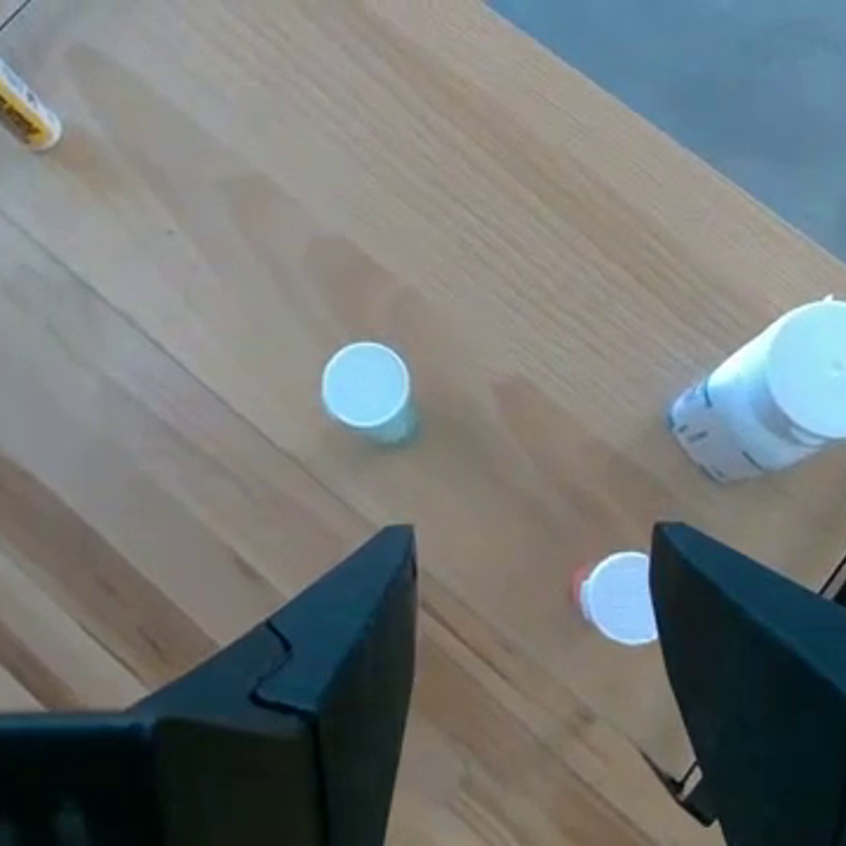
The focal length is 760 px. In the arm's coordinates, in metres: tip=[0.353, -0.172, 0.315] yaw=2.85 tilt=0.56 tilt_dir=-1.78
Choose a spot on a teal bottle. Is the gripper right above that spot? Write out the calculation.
Teal bottle: pixel (370, 391)
Where the gripper would land: (529, 567)
Error right in the picture ≈ -0.049 m
Error up in the picture ≈ 0.051 m
Picture right, in the arm's axes = (cos(yaw), sin(yaw)) = (cos(2.85), sin(2.85)) = (-0.958, 0.287)
Picture up, in the arm's axes = (-sin(yaw), cos(yaw)) = (-0.287, -0.958)
Move = error right × picture right + error up × picture up = -0.049 × (-0.958, 0.287) + 0.051 × (-0.287, -0.958) = (0.032, -0.063) m
New position = tip + move = (0.353, -0.172) + (0.032, -0.063) = (0.385, -0.235) m
Length of the move = √(0.032² + (-0.063)²) = 0.071 m
Lined up (within 0.02 m)? 0.071 ≥ 0.02, so no
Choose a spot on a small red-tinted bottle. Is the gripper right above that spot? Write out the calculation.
Small red-tinted bottle: pixel (616, 600)
Where the gripper would land: (529, 567)
Error right in the picture ≈ 0.024 m
Error up in the picture ≈ -0.010 m
Picture right, in the arm's axes = (cos(yaw), sin(yaw)) = (cos(2.85), sin(2.85)) = (-0.958, 0.287)
Picture up, in the arm's axes = (-sin(yaw), cos(yaw)) = (-0.287, -0.958)
Move = error right × picture right + error up × picture up = 0.024 × (-0.958, 0.287) + (-0.010) × (-0.287, -0.958) = (-0.020, 0.016) m
New position = tip + move = (0.353, -0.172) + (-0.020, 0.016) = (0.333, -0.156) m
Length of the move = √((-0.020)² + 0.016²) = 0.026 m
Lined up (within 0.02 m)? 0.026 ≥ 0.02, so no
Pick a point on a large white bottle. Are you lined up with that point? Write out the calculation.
Large white bottle: pixel (793, 391)
Where the gripper would land: (529, 567)
Error right in the picture ≈ 0.071 m
Error up in the picture ≈ 0.046 m
Picture right, in the arm's axes = (cos(yaw), sin(yaw)) = (cos(2.85), sin(2.85)) = (-0.958, 0.287)
Picture up, in the arm's axes = (-sin(yaw), cos(yaw)) = (-0.287, -0.958)
Move = error right × picture right + error up × picture up = 0.071 × (-0.958, 0.287) + 0.046 × (-0.287, -0.958) = (-0.081, -0.024) m
New position = tip + move = (0.353, -0.172) + (-0.081, -0.024) = (0.272, -0.196) m
Length of the move = √((-0.081)² + (-0.024)²) = 0.084 m
Lined up (within 0.02 m)? 0.084 ≥ 0.02, so no
